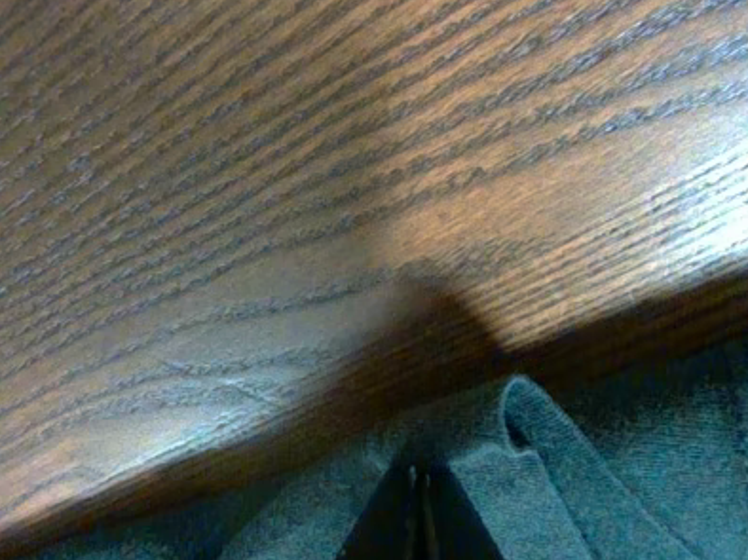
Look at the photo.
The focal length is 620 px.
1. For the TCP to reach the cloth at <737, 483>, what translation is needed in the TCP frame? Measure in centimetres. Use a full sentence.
To bring the fingertips to the cloth at <737, 483>, the gripper must move 4.7cm right, 0.5cm up and 0.2cm back.
